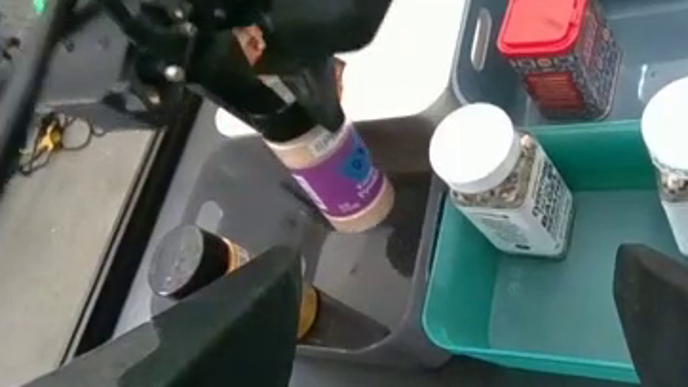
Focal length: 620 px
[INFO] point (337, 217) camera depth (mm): 385
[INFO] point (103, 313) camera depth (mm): 566
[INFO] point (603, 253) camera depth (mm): 345
